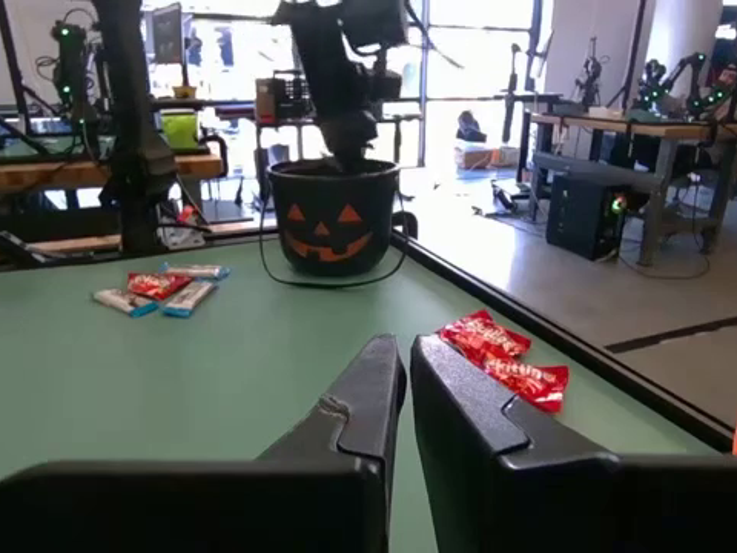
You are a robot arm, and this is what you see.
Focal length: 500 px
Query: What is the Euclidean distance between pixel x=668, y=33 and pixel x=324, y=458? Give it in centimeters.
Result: ~413.5 cm.
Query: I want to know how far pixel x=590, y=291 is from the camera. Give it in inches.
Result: ~108.7 in.
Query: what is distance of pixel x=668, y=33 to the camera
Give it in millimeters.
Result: ~3298 mm.
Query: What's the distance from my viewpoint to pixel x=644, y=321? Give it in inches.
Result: ~95.4 in.
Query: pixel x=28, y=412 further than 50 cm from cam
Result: Nope.
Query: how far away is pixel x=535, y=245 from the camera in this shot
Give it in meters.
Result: ~3.478 m.
